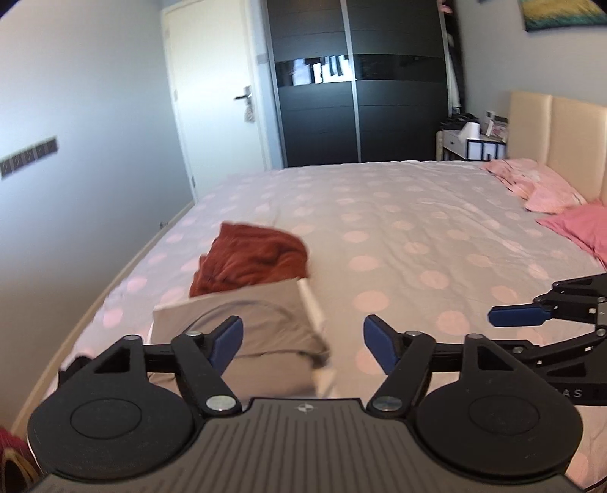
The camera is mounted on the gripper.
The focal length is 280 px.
<question>distance from camera to the surface at [359, 157]? Give it in metres.</question>
<answer>2.39 m</answer>
<question>distance from camera to the surface at [286, 394]? Give it in metres.</question>
<answer>0.26 m</answer>
<question>distance from camera to the surface at [197, 176]? Give it in metres.</question>
<answer>2.51 m</answer>
<question>distance from camera to the surface at [151, 216]? Give it in metres.</question>
<answer>1.94 m</answer>
<question>distance from camera to the surface at [361, 94]? Give it in metres.</question>
<answer>2.10 m</answer>
<question>distance from camera to the surface at [101, 176]? Give it in metres.</question>
<answer>1.36 m</answer>
<question>Give the depth of the surface at [80, 157] relative to the camera. Give it in metres.</question>
<answer>1.16 m</answer>
<question>Distance of the surface at [361, 94] relative to the surface at [197, 176]? Give it in metres.</question>
<answer>1.69 m</answer>
